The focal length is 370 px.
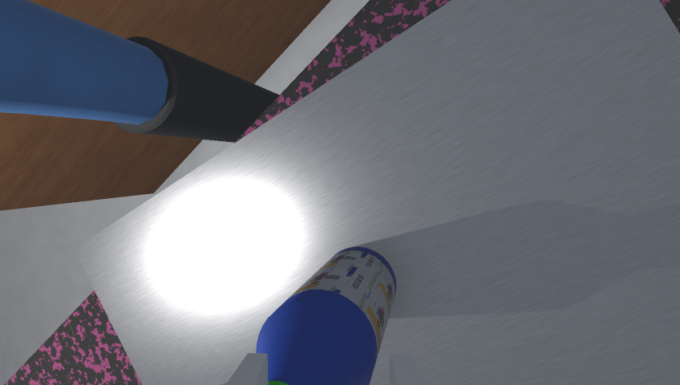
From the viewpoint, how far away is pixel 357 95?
1.062 ft

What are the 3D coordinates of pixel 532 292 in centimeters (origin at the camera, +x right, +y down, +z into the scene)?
(15.5, 8.0, 30.2)

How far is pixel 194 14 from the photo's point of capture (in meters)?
0.664

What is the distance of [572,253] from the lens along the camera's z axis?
11.52 inches

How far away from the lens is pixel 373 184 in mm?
326

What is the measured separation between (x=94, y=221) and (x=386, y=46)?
1.199 meters

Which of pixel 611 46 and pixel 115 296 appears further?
pixel 115 296

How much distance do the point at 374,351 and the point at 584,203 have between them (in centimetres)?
20.3

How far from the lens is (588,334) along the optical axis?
29.4 centimetres

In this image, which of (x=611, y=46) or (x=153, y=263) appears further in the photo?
(x=153, y=263)

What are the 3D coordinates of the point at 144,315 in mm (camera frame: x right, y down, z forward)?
(-207, 130, 397)

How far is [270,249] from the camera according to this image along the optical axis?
355mm

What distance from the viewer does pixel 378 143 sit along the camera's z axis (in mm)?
322

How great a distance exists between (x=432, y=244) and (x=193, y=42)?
631mm

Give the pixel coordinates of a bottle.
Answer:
(331, 323)

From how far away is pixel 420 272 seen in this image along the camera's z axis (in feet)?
1.058

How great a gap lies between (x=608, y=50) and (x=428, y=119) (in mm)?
136

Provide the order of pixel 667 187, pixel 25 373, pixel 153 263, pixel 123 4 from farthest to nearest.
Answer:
pixel 123 4 → pixel 25 373 → pixel 153 263 → pixel 667 187
